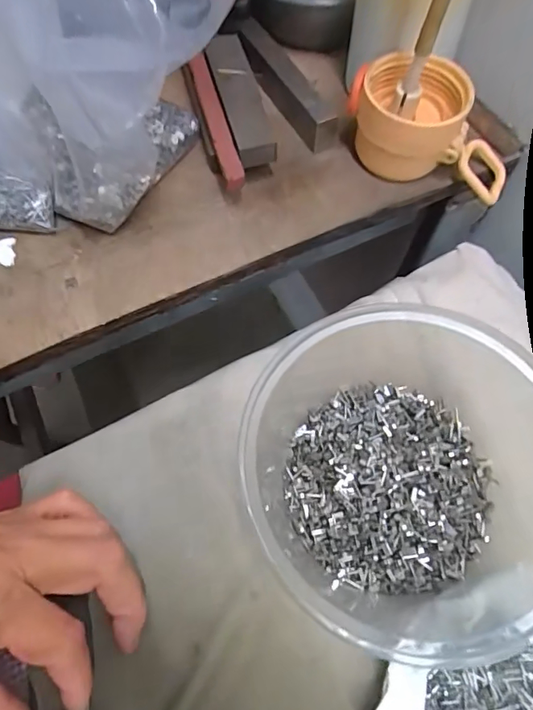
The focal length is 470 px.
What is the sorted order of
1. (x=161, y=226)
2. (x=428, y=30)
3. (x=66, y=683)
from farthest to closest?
(x=161, y=226)
(x=428, y=30)
(x=66, y=683)

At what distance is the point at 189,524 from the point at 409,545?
109 mm

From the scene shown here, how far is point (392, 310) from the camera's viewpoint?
21.8cm

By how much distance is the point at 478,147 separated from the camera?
0.297 meters

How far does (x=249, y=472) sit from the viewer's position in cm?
18.9

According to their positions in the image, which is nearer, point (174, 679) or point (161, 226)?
point (174, 679)

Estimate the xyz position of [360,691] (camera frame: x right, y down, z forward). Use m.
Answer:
(0.042, 0.151, 0.210)

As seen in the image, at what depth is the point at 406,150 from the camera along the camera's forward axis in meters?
0.281

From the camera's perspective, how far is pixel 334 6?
317 millimetres

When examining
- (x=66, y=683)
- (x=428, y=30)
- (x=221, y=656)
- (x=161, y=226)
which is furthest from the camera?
(x=161, y=226)

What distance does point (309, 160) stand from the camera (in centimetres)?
31.6

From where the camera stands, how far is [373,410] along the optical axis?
0.814ft

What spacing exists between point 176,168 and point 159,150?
18mm

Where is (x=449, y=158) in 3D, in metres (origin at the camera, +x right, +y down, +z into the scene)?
(0.113, -0.121, 0.288)

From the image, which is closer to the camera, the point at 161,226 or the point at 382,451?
the point at 382,451

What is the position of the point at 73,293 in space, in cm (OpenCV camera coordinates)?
(-11.3, -3.6, 27.4)

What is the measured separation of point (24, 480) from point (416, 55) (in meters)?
0.319

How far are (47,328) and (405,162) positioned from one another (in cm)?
23.6

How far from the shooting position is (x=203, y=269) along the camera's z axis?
0.913 ft

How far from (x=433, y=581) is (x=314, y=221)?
0.687 ft

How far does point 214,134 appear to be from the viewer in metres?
0.293

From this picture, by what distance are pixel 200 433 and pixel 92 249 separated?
131 mm

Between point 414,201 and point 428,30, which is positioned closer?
point 428,30
